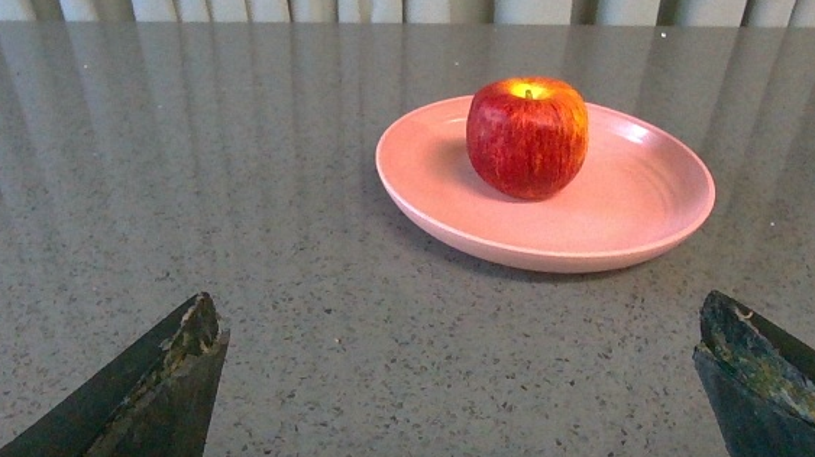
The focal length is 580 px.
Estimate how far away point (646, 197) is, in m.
0.35
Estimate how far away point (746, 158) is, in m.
0.41
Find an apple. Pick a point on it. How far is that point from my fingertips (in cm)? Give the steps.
Where the fingertips would meet: pixel (446, 300), depth ≈ 10.2 cm
Apple: pixel (527, 136), depth ≈ 31.0 cm
Forward = object depth − fingertip depth = 31.0 − 10.2 = 20.8 cm
Right of the fingertips ≈ 6.2 cm
Down from the fingertips ≈ -4.4 cm
Total distance = √(forward² + right² + down²) = √(20.8² + 6.2² + (-4.4)²) = 22.1 cm
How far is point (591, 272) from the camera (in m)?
0.30
